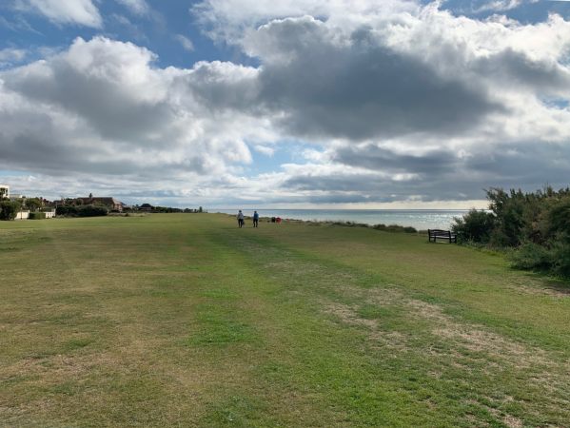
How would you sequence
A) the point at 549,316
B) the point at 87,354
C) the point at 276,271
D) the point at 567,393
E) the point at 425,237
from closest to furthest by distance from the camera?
the point at 567,393
the point at 87,354
the point at 549,316
the point at 276,271
the point at 425,237

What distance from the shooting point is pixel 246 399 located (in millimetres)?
4712

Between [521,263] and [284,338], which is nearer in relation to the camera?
[284,338]

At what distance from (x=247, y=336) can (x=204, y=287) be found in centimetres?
472

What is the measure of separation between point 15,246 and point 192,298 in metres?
18.2

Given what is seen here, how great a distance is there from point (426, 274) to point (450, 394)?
32.0 ft

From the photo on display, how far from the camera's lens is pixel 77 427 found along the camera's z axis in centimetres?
412

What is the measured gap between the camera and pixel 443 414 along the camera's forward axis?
440 centimetres

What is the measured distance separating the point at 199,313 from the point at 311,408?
4.69 metres

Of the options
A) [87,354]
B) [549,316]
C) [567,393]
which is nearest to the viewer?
[567,393]

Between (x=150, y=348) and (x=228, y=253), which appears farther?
(x=228, y=253)

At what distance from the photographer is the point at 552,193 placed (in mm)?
26247

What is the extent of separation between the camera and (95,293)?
1057 centimetres

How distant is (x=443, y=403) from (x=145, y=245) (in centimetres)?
2153

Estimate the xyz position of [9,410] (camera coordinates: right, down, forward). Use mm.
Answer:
(-3070, 2195, 4449)

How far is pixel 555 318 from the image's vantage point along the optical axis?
8.49 meters

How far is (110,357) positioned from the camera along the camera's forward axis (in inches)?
239

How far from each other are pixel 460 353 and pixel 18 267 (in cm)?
1549

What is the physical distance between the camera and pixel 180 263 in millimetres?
16361

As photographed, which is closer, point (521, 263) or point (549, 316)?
point (549, 316)

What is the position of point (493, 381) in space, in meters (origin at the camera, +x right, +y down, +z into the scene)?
(2.73, 2.21, 5.22)

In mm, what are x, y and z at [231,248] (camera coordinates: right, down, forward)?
(-3015, 1973, 22547)

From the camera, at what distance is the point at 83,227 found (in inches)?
1670
